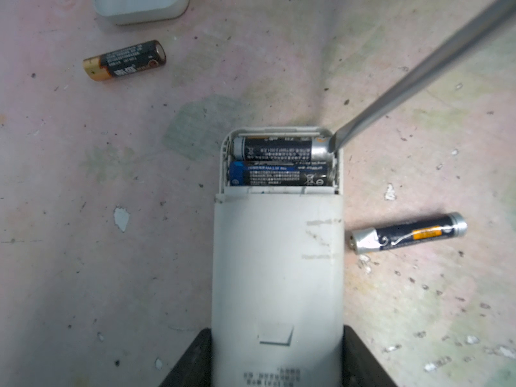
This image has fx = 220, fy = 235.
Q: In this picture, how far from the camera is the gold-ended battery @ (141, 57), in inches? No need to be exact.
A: 4 inches
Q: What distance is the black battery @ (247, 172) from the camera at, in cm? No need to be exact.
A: 9 centimeters
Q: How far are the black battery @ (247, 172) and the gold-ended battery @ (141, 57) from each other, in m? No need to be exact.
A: 0.09 meters
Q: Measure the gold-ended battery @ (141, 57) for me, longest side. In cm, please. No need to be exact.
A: 4 centimeters
